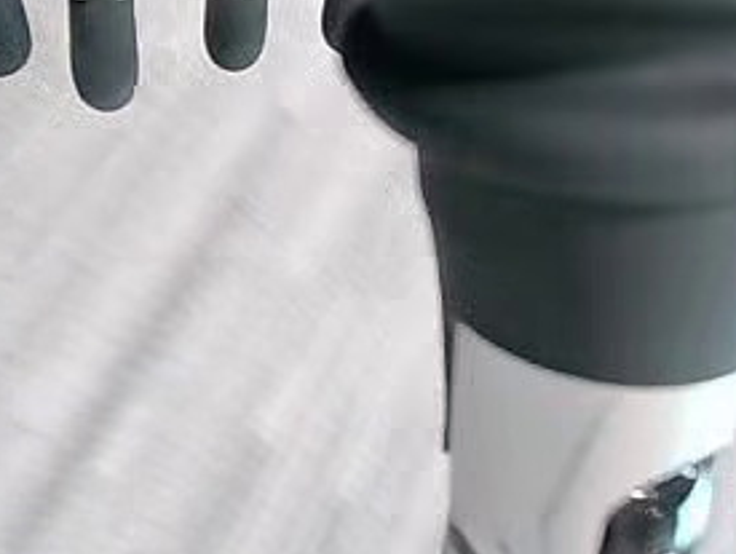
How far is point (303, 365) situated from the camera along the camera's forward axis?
737 millimetres

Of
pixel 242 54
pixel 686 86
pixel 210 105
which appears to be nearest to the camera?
pixel 686 86

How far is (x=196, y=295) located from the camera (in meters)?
0.670

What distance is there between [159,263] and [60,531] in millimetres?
219

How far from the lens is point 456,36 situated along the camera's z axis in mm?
54

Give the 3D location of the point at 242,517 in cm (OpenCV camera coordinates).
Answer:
(-10.9, 20.3, 68.5)

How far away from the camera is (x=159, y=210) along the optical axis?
0.652 metres

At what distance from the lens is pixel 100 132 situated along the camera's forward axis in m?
0.621

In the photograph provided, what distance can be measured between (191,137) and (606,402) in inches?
25.32

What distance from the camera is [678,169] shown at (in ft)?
0.180

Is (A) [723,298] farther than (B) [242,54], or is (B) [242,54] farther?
(B) [242,54]

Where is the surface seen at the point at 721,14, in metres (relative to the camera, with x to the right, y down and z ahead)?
(0.020, -0.016, 0.051)

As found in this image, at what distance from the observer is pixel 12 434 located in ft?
1.850

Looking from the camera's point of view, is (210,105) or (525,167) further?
(210,105)

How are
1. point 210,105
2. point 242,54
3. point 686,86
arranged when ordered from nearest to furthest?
point 686,86
point 242,54
point 210,105

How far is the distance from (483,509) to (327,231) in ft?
2.244

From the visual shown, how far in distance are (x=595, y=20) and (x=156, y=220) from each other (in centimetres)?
62.9

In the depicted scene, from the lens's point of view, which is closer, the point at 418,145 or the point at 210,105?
the point at 418,145

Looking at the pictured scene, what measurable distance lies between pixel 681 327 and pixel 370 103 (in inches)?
1.10

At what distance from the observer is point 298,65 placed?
0.754m

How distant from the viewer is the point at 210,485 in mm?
667

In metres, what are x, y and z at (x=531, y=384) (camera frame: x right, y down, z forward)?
(0.013, 0.009, 0.070)
